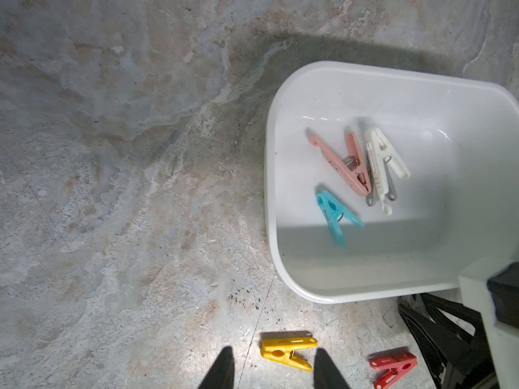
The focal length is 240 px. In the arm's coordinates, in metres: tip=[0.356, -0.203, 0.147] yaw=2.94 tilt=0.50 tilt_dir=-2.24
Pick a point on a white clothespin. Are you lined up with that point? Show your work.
White clothespin: at (377, 156)
Spot straight below the gripper: (239, 272)
Gap right in the picture ~ 0.136 m
Gap up in the picture ~ 0.104 m
Picture right, in the arm's axes = (cos(yaw), sin(yaw)) = (cos(2.94), sin(2.94)) = (-0.980, 0.200)
Picture up, in the arm's axes = (-sin(yaw), cos(yaw)) = (-0.200, -0.980)
Move = gap right * picture right + gap up * picture up = 0.136 * (-0.980, 0.200) + 0.104 * (-0.200, -0.980) = (-0.154, -0.075) m
Target = tip + move = (0.356, -0.203) + (-0.154, -0.075) = (0.202, -0.278) m
Length of the move = sqrt((-0.154)**2 + (-0.075)**2) = 0.171 m
Lined up (within 0.02 m)? 0.171 >= 0.02, so no
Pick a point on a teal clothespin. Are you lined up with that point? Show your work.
Teal clothespin: at (331, 210)
Spot straight below the gripper: (239, 272)
Gap right in the picture ~ 0.089 m
Gap up in the picture ~ 0.055 m
Picture right, in the arm's axes = (cos(yaw), sin(yaw)) = (cos(2.94), sin(2.94)) = (-0.980, 0.200)
Picture up, in the arm's axes = (-sin(yaw), cos(yaw)) = (-0.200, -0.980)
Move = gap right * picture right + gap up * picture up = 0.089 * (-0.980, 0.200) + 0.055 * (-0.200, -0.980) = (-0.098, -0.036) m
Target = tip + move = (0.356, -0.203) + (-0.098, -0.036) = (0.258, -0.239) m
Length of the move = sqrt((-0.098)**2 + (-0.036)**2) = 0.104 m
Lined up (within 0.02 m)? 0.104 >= 0.02, so no
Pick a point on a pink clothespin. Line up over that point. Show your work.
Pink clothespin: at (361, 178)
Spot straight below the gripper: (239, 272)
Gap right in the picture ~ 0.124 m
Gap up in the picture ~ 0.084 m
Picture right, in the arm's axes = (cos(yaw), sin(yaw)) = (cos(2.94), sin(2.94)) = (-0.980, 0.200)
Picture up, in the arm's axes = (-sin(yaw), cos(yaw)) = (-0.200, -0.980)
Move = gap right * picture right + gap up * picture up = 0.124 * (-0.980, 0.200) + 0.084 * (-0.200, -0.980) = (-0.138, -0.058) m
Target = tip + move = (0.356, -0.203) + (-0.138, -0.058) = (0.218, -0.261) m
Length of the move = sqrt((-0.138)**2 + (-0.058)**2) = 0.150 m
Lined up before moving (within 0.02 m)? 0.150 >= 0.02, so no
